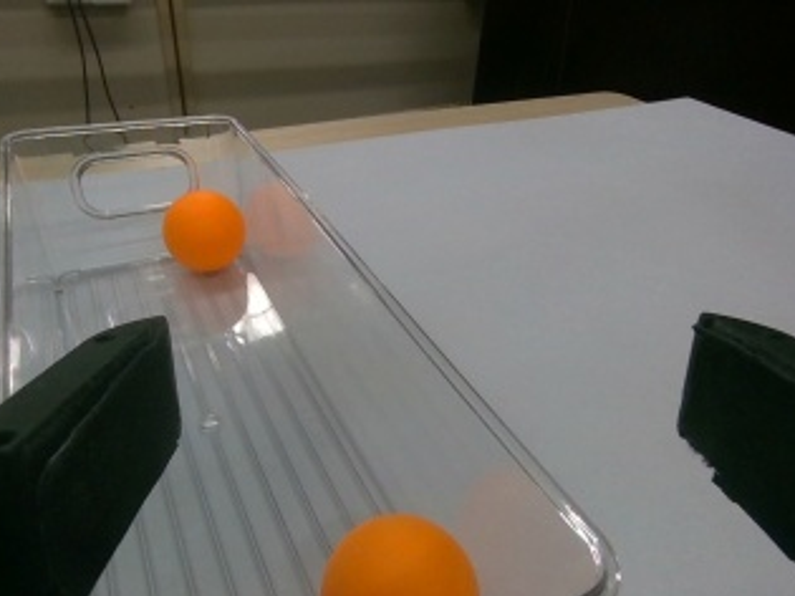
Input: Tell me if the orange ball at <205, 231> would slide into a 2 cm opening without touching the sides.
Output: nope
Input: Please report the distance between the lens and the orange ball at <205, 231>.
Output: The camera sees the orange ball at <205, 231> at a depth of 10.3 in.
